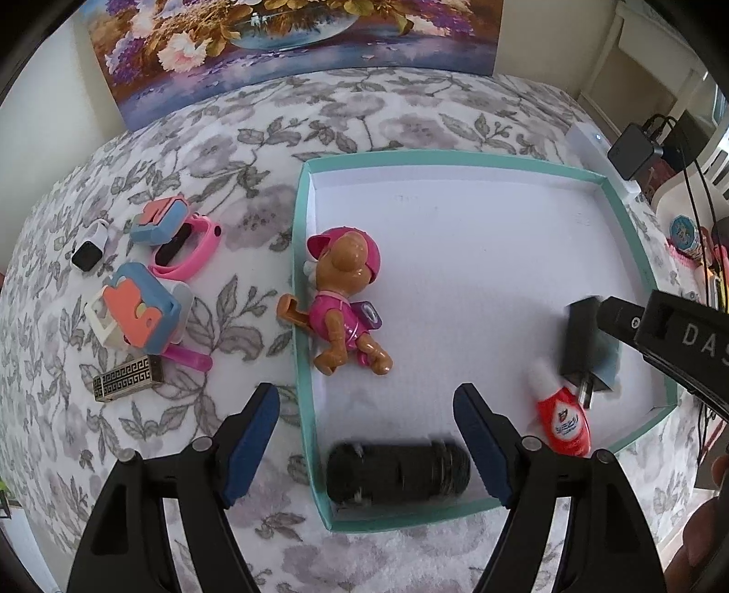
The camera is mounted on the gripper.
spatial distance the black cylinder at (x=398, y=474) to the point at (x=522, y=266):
16.3 cm
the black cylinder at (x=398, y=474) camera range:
11.7 cm
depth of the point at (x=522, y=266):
18.4 cm
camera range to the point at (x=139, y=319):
12.9 cm
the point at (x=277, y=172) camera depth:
22.3 cm
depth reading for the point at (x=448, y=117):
25.0 cm
